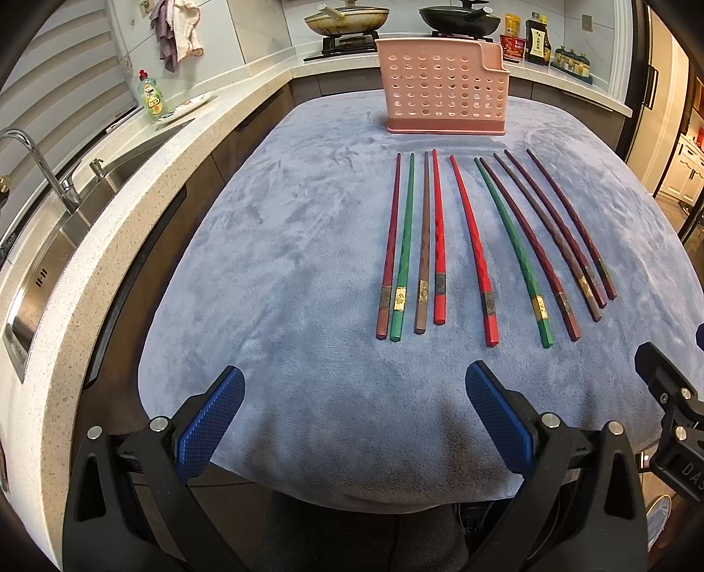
**Question:** Measure the straight-line distance from the blue-grey cloth seen at x=286, y=263 to the pink perforated utensil holder seen at x=445, y=86. Roughly is fine.
**Answer:** ~31 centimetres

**Question:** Range to the blue-grey cloth seen at x=286, y=263? Roughly is fine.
**Answer:** ~23 centimetres

**Question:** The pink perforated utensil holder seen at x=445, y=86: how much farther than the point at x=427, y=236? Roughly is fine.
**Answer:** ~6 centimetres

**Question:** How far is the point at x=298, y=127 to the point at x=360, y=228? Roughly is fine.
**Answer:** ~31 centimetres

**Question:** Could you figure out which of the point at x=147, y=248 and the point at x=298, y=127 is farther away?
**Answer:** the point at x=298, y=127

**Question:** Based on this photo, what's the distance between the point at x=427, y=236 and the point at x=489, y=223? Roughly is fine.
**Answer:** ~6 centimetres

**Question:** How much distance separates the camera from the point at x=377, y=414? Roughly is fine.
**Answer:** ~15 centimetres

